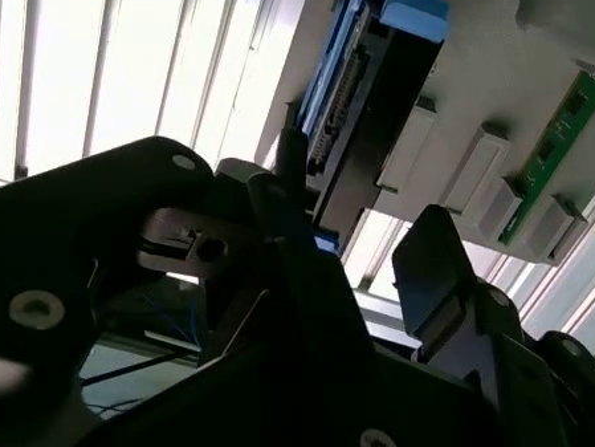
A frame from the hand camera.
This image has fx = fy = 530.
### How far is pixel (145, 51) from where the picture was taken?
29.6cm

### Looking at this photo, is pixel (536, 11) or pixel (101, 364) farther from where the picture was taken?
pixel (101, 364)

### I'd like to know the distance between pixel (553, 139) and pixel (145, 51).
23.3cm

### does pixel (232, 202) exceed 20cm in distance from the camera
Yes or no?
no

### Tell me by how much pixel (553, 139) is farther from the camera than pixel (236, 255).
17.9cm

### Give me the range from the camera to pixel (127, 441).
6.1cm

